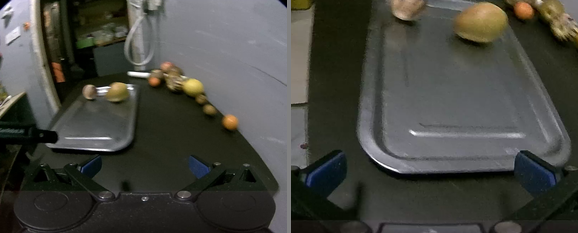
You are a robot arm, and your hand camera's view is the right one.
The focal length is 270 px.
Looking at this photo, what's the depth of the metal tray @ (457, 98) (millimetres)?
About 269 mm.

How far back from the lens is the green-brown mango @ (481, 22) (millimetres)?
About 310 mm.

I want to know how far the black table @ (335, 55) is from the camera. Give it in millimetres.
About 271 mm.

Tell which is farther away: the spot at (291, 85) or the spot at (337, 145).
The spot at (291, 85).

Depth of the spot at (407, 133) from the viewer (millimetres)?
About 229 mm.

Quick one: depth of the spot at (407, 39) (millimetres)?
About 316 mm.

